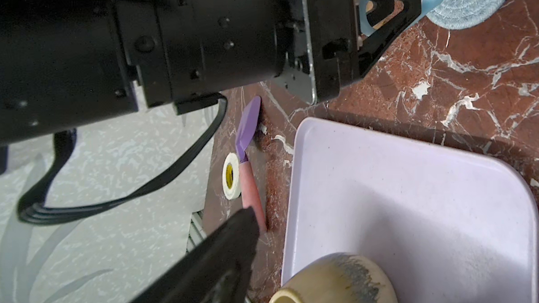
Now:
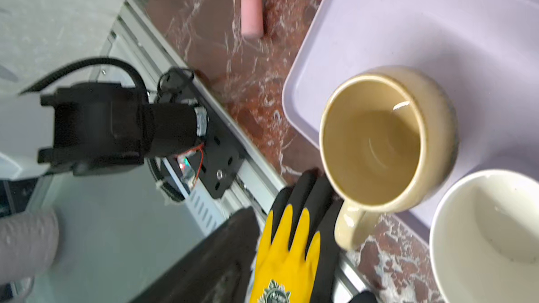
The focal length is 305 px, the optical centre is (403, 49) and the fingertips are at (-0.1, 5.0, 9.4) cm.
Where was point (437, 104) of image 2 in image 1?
[341, 301]
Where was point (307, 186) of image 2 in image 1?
out of view
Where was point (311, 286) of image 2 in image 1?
out of view
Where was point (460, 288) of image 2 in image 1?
out of view
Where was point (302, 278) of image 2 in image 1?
out of view
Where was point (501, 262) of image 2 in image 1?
out of view
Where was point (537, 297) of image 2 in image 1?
out of view
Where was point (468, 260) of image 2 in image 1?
out of view
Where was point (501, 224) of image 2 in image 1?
out of view
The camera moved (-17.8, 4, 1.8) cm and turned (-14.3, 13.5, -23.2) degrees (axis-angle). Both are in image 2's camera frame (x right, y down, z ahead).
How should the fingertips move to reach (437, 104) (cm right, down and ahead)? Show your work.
In image 1: (341, 301)
Lens distortion: small
Corrected for the turn = (341, 301) rotated by (14.3, -13.5, 23.2) degrees = (199, 159)
Shift in x = 199 − 437 = -238 px
Pixels from centre = 199 − 403 = -204 px
Depth = (focal length × move right − pixels from centre × move ahead) / shift = (305 × (-17.8) − (-204) × 1.8) / (-238) = (-5429 − (-367.2)) / (-238) = -5061.8 / (-238) = 21.3 cm
Right of the camera ≈ 2.4 cm
Down from the camera ≈ 3.6 cm
From the fingertips = (right, down, depth) − fingertips = (2.4, 3.6, 21.3) − (-0.1, 5.0, 9.4) = (2.5, -1.4, 11.9) cm
Between the fingers? no
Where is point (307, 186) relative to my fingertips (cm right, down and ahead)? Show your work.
In image 1: out of view, so can't triangulate
Depth by eye ≈ 31.6 cm
Right of the camera ≈ -9.9 cm
Down from the camera ≈ 13.3 cm
From the fingertips = (right, down, depth) − fingertips = (-9.9, 13.3, 31.6) − (-0.1, 5.0, 9.4) = (-9.8, 8.3, 22.2) cm
Between the fingers? no
